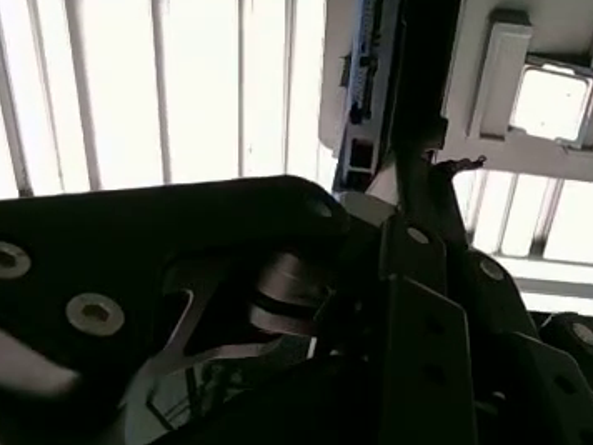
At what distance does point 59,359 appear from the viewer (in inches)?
2.76

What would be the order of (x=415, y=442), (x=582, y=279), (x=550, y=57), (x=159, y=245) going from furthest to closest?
1. (x=582, y=279)
2. (x=550, y=57)
3. (x=159, y=245)
4. (x=415, y=442)

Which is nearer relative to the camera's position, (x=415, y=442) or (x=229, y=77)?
(x=415, y=442)

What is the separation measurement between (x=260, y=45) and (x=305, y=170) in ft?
0.220

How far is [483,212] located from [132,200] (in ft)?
0.900

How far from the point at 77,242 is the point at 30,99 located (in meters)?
0.282

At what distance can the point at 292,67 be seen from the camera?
12.41 inches

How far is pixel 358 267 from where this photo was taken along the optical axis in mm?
111

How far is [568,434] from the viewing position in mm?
78

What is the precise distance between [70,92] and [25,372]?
0.287m

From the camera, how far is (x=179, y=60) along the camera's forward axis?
12.63 inches

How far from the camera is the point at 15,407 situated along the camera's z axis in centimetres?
7.6

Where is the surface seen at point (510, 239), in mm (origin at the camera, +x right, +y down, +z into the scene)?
(116, 9, 348)

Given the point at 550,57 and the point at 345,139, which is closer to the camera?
the point at 345,139

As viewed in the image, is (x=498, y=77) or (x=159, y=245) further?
(x=498, y=77)

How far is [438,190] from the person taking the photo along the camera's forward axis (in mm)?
145

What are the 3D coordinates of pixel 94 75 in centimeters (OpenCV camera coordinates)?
(-9.7, -7.0, 33.0)

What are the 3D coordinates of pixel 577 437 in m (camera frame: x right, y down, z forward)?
(0.035, 0.027, 0.079)

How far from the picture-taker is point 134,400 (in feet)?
0.261

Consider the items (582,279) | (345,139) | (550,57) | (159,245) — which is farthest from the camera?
(582,279)

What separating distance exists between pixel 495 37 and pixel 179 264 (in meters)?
0.230

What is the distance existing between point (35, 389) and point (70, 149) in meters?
0.298

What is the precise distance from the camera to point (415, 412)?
0.074 meters
